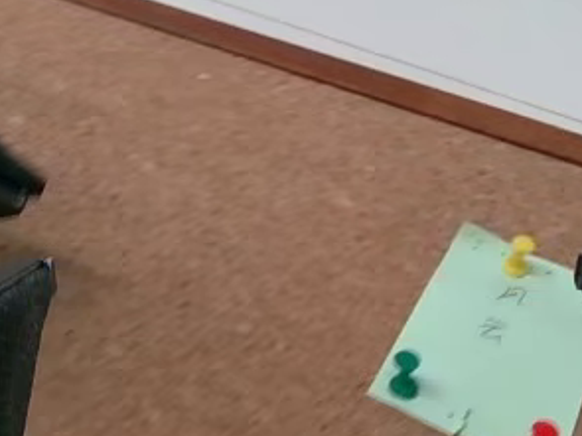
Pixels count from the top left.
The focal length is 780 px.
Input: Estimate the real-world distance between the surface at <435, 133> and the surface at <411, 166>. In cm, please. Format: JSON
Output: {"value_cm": 2.4}
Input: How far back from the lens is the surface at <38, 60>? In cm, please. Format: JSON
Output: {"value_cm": 29.8}
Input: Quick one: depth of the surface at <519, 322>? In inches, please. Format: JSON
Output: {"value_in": 9.0}
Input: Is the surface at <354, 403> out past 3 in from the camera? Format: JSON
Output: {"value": true}
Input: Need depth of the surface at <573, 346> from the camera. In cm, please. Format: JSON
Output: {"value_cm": 22.5}
